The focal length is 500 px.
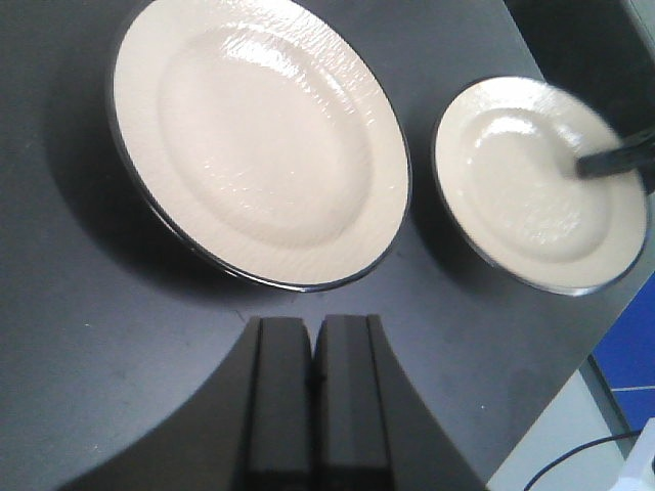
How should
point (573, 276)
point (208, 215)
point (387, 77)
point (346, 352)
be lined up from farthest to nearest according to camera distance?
point (387, 77), point (573, 276), point (208, 215), point (346, 352)

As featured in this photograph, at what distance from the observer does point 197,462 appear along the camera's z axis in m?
0.067

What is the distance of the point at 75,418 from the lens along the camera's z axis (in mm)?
264

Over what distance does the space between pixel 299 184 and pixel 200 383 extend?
14.1 cm

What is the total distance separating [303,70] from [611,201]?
0.340m

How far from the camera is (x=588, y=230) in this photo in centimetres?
48.8

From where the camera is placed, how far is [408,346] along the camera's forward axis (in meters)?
0.403

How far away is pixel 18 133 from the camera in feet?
0.988

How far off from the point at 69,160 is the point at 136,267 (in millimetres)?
78

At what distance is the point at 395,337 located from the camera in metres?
0.399

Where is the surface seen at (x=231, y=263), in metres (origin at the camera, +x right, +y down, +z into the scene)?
(-0.044, 0.021, 0.270)

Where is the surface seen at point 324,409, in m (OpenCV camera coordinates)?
(0.002, 0.032, 0.087)

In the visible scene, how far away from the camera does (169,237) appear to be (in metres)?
0.328

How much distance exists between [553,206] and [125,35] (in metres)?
0.413

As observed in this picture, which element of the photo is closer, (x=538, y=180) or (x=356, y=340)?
(x=356, y=340)

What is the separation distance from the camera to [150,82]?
294 mm

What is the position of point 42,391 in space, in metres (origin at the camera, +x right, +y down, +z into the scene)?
(-0.139, 0.086, 0.261)

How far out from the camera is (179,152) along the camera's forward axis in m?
0.298

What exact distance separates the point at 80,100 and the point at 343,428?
0.314 m

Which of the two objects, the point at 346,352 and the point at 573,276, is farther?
the point at 573,276

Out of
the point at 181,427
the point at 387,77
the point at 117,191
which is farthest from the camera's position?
the point at 387,77

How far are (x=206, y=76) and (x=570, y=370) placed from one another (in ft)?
1.414
